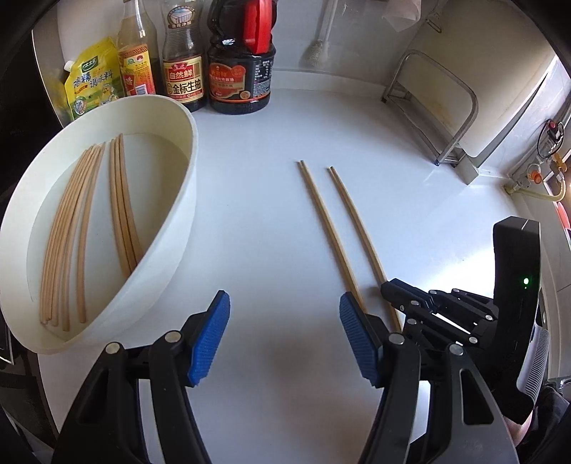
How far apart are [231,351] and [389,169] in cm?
30.7

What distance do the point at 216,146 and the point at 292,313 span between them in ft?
0.722

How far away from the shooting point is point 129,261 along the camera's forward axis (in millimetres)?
151

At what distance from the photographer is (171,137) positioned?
213 mm

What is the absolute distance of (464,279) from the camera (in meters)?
0.225

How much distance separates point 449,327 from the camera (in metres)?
0.107

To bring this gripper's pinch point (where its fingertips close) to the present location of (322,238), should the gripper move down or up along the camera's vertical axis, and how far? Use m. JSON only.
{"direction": "up", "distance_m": 0.035}

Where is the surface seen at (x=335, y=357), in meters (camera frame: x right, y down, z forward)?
(0.044, 0.104, 0.168)

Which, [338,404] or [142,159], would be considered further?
[142,159]

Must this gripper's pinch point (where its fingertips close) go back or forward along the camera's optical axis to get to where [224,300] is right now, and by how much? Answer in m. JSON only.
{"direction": "back", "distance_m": 0.018}

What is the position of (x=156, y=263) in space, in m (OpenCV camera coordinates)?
(-0.077, 0.014, 0.114)

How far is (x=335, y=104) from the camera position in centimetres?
35.1

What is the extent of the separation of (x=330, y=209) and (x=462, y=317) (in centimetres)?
17.5

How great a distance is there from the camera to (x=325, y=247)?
21.4cm

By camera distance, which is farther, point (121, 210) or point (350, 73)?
point (350, 73)

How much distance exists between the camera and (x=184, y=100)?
0.260m

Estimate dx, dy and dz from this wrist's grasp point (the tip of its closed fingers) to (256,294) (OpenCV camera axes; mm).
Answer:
(-24, 13, 54)

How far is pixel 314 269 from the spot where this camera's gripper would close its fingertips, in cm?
7.7

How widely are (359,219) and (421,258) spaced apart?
0.308ft

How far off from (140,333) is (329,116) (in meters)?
0.396

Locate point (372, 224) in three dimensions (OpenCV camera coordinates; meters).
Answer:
(0.099, -0.017, 0.235)

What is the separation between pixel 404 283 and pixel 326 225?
99 mm

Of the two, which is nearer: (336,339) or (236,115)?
(336,339)

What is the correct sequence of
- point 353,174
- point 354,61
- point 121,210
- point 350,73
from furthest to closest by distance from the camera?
1. point 350,73
2. point 354,61
3. point 353,174
4. point 121,210

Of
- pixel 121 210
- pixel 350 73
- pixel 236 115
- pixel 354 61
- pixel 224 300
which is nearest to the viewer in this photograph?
pixel 224 300

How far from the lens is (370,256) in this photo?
0.713 feet

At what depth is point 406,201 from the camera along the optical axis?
26.4 cm
